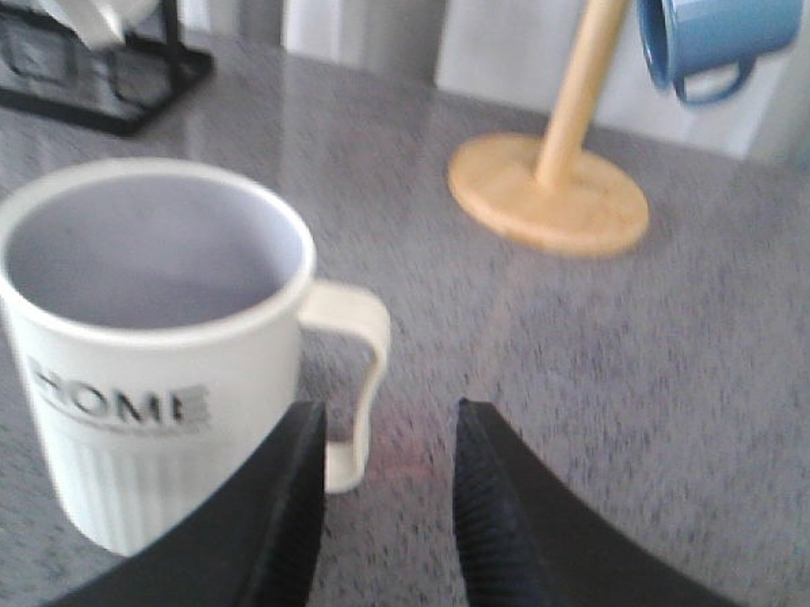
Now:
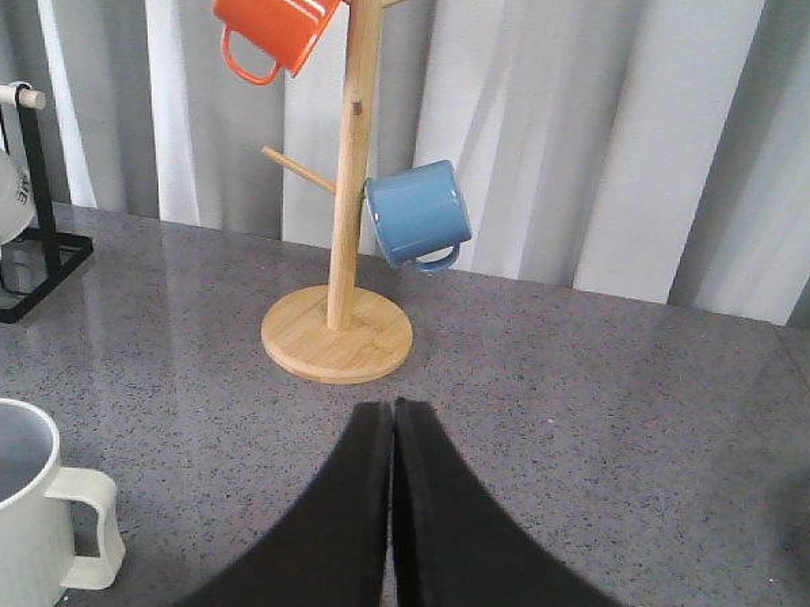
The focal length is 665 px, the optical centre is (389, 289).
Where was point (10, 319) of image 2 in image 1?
[127, 131]
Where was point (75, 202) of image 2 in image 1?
[184, 20]
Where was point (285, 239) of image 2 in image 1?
[442, 86]
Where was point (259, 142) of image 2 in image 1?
out of view
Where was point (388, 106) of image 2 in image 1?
out of view
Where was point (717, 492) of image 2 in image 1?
out of view
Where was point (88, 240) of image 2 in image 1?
[211, 59]
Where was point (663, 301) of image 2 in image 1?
out of view
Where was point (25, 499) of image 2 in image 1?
[281, 320]
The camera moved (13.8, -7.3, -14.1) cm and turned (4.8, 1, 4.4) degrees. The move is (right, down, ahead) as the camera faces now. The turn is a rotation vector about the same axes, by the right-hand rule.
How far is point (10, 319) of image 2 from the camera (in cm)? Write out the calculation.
In image 1: (127, 131)
Lens distortion: small
Without the rotation = (127, 131) rotated by (-4.8, -1, -4.4) degrees = (108, 209)
Parallax in y = 209 - 319 = -110 px
Pixels from centre = 209 - 289 = -80 px
Depth = (focal length × move down - pixels from centre × move ahead) / parallax = (665 × (-7.3) - (-80) × (-14.1)) / (-110) = (-4854.5 - 1128) / (-110) = -5982.5 / (-110) = 54.4 cm
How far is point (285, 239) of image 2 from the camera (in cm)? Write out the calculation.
In image 1: (442, 86)
Lens distortion: small
Without the rotation = (442, 86) rotated by (-4.8, -1, -4.4) degrees = (416, 143)
Parallax in x = 416 - 285 = 131 px
Pixels from centre = 416 - 389 = 27 px
Depth = (focal length × move right - pixels from centre × move ahead) / parallax = (665 × 13.8 - 27 × (-14.1)) / 131 = (9177 - (-380.7)) / 131 = 9557.7 / 131 = 73.0 cm
